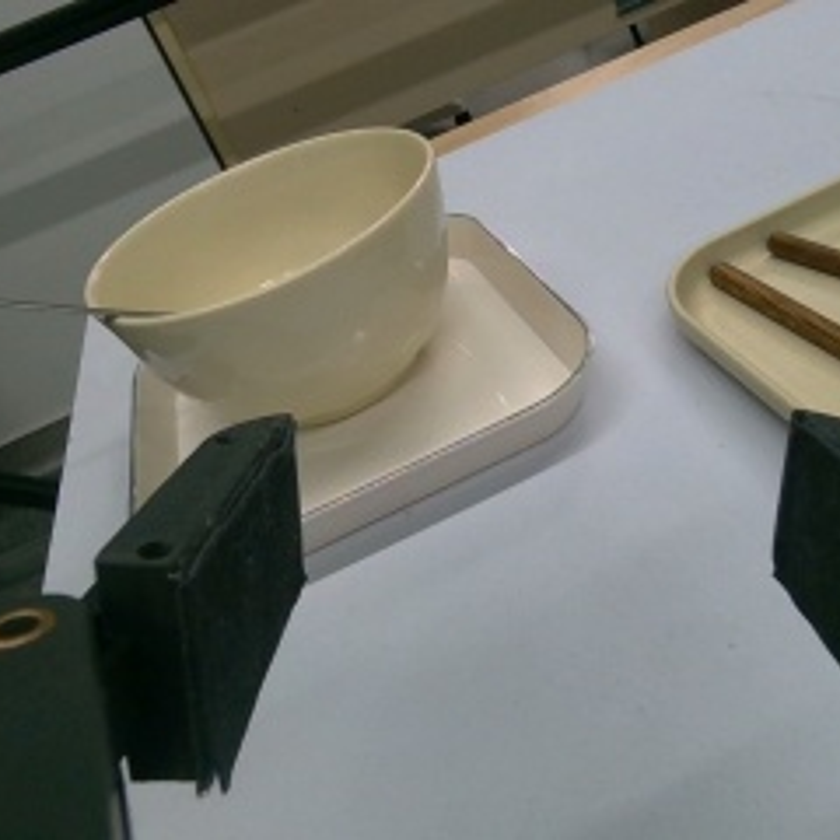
[request] How far off is the cream bowl seen at (344, 197) from whoever took this picture?
1. 293 millimetres
2. 78 millimetres
3. 151 millimetres
[reply] 1.
[request] how wide would u say the cream bowl seen at (344, 197) is
1. 202 millimetres
2. 49 millimetres
3. 24 millimetres
4. 99 millimetres
[reply] 4.
